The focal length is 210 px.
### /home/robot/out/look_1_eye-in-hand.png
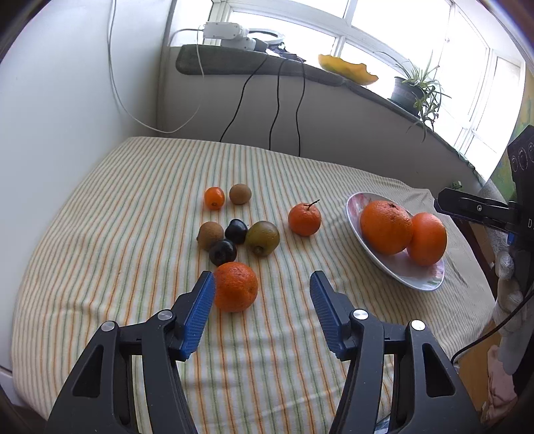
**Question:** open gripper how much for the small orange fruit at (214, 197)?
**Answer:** 24 millimeters

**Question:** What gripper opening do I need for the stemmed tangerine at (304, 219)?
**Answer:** 38 millimeters

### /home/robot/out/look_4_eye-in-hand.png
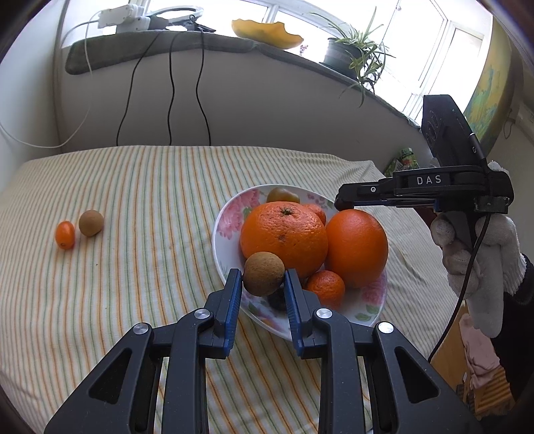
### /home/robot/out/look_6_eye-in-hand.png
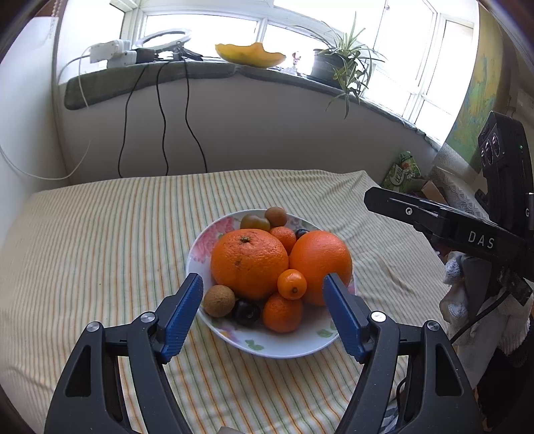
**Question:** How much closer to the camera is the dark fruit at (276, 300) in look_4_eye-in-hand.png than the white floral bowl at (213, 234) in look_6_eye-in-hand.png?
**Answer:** 81 millimeters

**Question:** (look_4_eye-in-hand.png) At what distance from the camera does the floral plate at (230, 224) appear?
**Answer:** 181 millimeters

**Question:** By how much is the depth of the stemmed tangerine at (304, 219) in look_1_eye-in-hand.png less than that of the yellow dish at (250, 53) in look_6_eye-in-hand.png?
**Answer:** 128 millimeters

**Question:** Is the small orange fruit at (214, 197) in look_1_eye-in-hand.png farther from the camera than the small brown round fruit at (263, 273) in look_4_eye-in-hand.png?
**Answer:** yes

